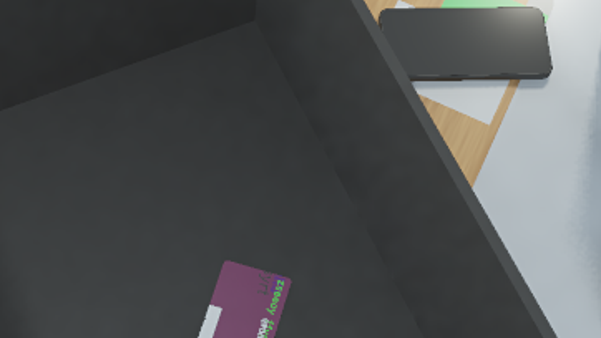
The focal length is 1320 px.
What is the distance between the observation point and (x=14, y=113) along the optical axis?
3.501 feet

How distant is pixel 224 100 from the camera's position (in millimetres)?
1086

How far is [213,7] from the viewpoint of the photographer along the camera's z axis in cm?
107.4

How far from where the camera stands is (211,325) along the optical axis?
1.000 meters

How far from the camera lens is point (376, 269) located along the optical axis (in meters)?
1.030

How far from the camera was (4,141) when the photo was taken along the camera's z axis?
105.5 cm

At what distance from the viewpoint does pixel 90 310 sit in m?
0.999

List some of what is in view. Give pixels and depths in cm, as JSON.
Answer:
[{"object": "phone", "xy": [469, 42], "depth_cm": 112.2}]

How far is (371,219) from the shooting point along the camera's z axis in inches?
40.24
